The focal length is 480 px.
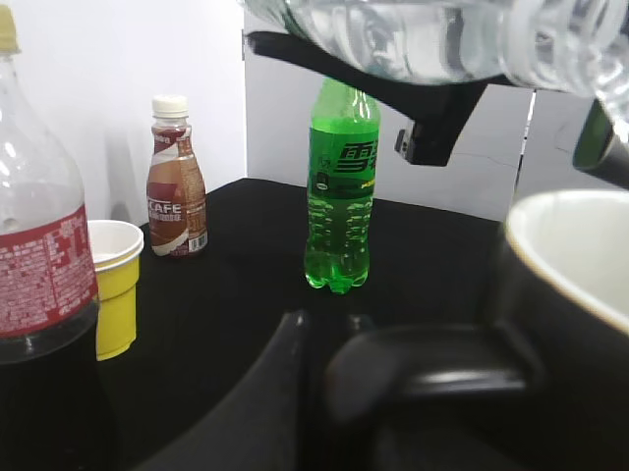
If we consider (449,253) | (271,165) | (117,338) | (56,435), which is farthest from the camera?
(271,165)

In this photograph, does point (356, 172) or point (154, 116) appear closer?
point (356, 172)

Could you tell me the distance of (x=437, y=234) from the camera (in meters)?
0.597

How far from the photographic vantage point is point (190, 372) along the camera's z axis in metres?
0.342

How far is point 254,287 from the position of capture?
0.454 meters

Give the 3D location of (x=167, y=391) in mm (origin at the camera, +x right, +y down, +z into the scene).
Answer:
(-98, 115, 324)

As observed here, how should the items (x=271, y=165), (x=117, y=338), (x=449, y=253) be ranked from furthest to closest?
(x=271, y=165), (x=449, y=253), (x=117, y=338)

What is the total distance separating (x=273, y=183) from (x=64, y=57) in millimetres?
357

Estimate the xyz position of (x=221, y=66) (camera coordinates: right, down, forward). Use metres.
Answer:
(-0.131, -0.215, 0.681)

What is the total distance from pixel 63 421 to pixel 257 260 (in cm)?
28.8

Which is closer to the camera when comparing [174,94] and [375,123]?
[375,123]

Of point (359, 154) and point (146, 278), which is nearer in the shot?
point (359, 154)

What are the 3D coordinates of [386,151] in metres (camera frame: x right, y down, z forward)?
(0.106, -0.099, 0.707)

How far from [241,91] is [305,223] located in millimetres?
262

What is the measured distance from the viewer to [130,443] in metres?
0.284

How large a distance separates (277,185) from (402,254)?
0.889 ft

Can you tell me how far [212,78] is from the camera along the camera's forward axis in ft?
2.189

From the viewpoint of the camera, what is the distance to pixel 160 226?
19.15 inches

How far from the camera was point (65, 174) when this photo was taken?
0.675 feet

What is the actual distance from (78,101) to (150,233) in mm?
144

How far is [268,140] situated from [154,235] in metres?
0.315

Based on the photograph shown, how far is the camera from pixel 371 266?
0.507m

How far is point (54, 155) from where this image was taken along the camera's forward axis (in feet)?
0.667
